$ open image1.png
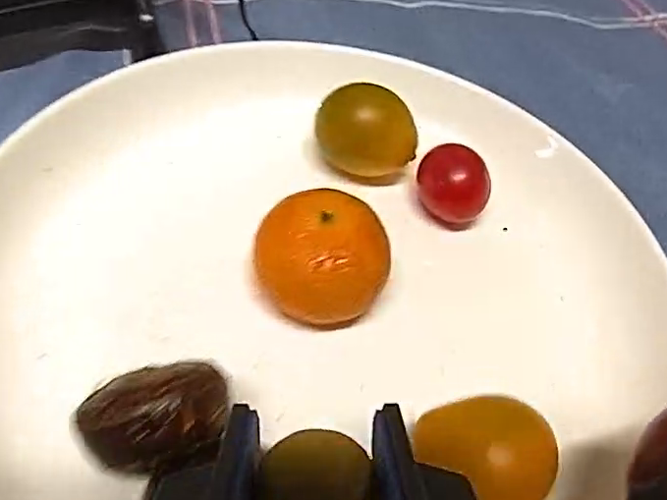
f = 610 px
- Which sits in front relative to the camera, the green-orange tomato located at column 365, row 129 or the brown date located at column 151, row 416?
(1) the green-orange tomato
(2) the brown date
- 2
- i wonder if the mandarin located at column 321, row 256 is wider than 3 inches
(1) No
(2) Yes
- 1
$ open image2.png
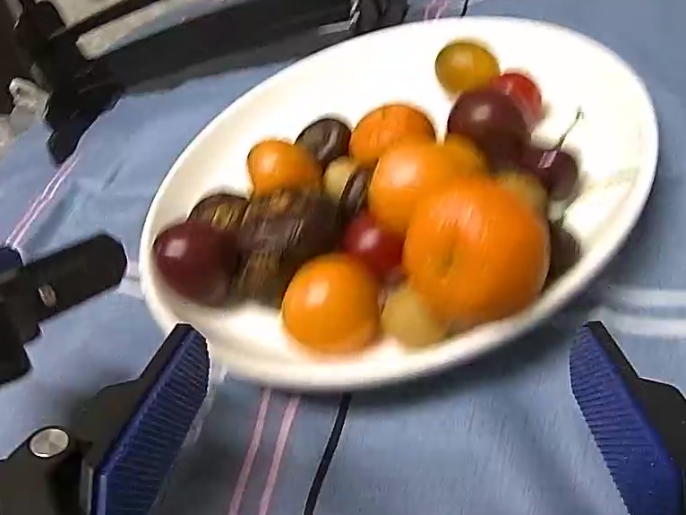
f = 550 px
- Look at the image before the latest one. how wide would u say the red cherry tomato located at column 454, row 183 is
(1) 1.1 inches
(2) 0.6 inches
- 1
